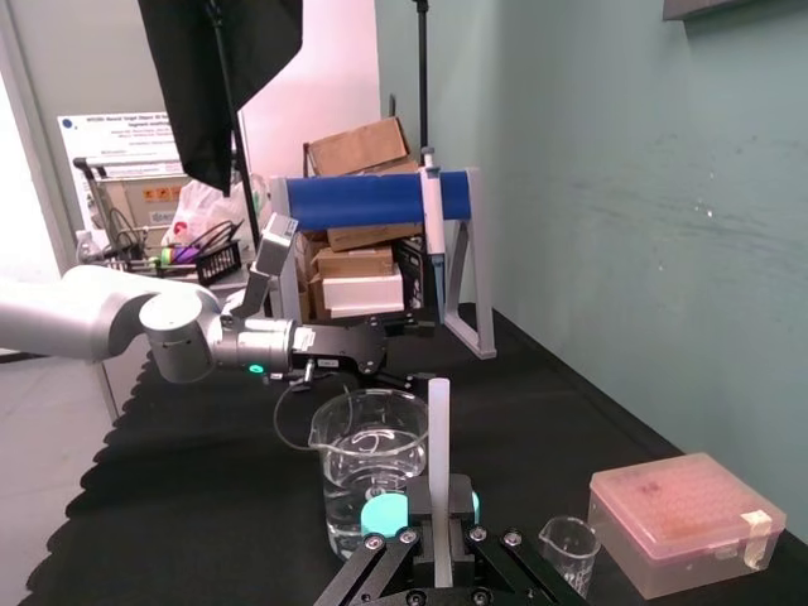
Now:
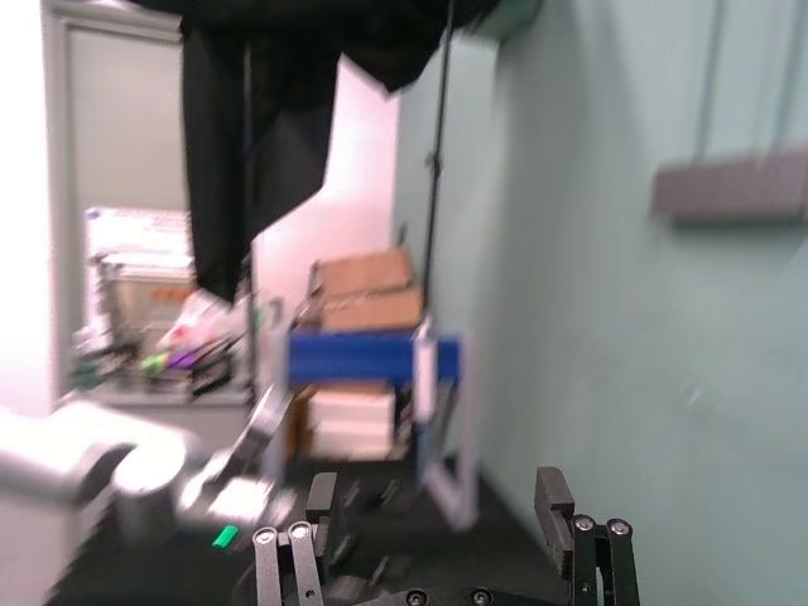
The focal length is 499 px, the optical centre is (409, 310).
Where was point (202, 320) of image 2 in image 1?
[200, 210]
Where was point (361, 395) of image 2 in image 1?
[371, 276]
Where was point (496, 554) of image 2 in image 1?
[518, 378]
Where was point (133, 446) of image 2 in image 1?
[152, 294]
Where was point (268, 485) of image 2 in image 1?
[288, 320]
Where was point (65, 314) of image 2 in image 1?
[62, 231]
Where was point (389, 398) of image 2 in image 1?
[398, 274]
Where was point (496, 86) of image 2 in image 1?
out of view
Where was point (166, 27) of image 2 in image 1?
out of view
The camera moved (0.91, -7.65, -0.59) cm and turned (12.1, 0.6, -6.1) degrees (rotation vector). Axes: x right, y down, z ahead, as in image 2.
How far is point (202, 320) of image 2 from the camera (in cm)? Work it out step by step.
Match in image 1: (200, 210)
Lens distortion: small
With the camera's turn undone = (200, 210) rotated by (-12.1, -0.6, 6.1) degrees = (205, 295)
Shift in y = 295 - 320 = -25 px
Pixels from centre = 295 - 310 = -15 px
Depth = (focal length × move down - pixels from centre × move ahead) / shift = (499 × (-7.65) - (-15) × (-0.59)) / (-25) = (-3817.35 - 8.85) / (-25) = -3826.2 / (-25) = 153.0 cm
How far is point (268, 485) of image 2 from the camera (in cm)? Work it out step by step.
Match in image 1: (288, 320)
Lens distortion: small
With the camera's turn undone = (288, 320) rotated by (-12.1, -0.6, 6.1) degrees = (273, 414)
Shift in y = 414 - 485 = -71 px
Pixels from centre = 414 - 310 = 104 px
Depth = (focal length × move down - pixels from centre × move ahead) / shift = (499 × (-7.65) - 104 × (-0.59)) / (-71) = (-3817.35 - (-61.36)) / (-71) = -3755.99 / (-71) = 52.9 cm
